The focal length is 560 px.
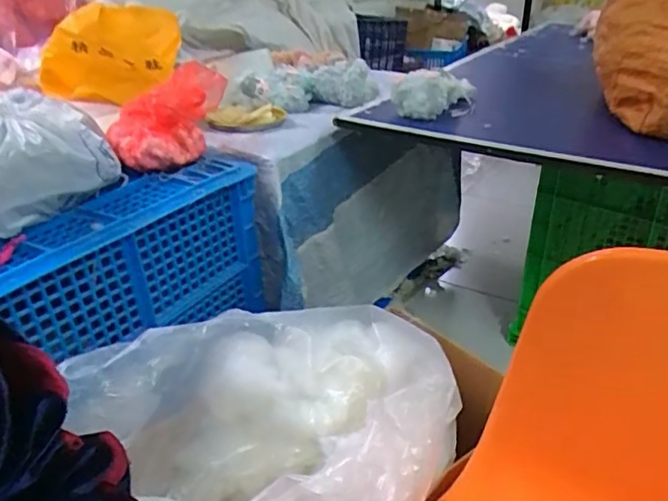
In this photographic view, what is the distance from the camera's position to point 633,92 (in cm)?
86.2

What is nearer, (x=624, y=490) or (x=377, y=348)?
(x=624, y=490)

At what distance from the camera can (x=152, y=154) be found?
0.753m

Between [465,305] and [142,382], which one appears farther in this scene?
[465,305]

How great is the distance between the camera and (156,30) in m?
0.850

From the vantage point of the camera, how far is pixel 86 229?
26.00 inches

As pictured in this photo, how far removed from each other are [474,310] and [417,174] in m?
0.378

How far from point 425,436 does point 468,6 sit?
2220 mm

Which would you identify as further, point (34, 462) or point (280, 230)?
point (280, 230)

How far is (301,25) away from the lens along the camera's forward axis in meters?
1.540

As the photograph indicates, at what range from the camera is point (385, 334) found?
0.743m

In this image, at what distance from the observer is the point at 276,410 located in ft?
2.190

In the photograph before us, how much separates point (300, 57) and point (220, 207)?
0.506m

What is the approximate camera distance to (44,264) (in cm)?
60.4

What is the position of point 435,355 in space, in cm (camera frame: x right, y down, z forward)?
(11.8, 12.1, 64.0)

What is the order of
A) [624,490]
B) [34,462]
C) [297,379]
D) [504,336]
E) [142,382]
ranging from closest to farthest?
1. [34,462]
2. [624,490]
3. [142,382]
4. [297,379]
5. [504,336]

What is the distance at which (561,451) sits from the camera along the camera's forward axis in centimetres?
55.5

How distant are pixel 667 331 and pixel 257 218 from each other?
1.967 ft

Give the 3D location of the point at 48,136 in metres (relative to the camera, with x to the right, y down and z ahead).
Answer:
(-0.309, -0.123, 0.636)

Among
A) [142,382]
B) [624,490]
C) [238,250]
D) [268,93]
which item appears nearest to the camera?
[624,490]

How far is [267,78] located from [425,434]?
2.402 ft

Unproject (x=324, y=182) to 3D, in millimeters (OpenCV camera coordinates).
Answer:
(-14, -107, 886)

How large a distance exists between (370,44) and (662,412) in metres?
1.532
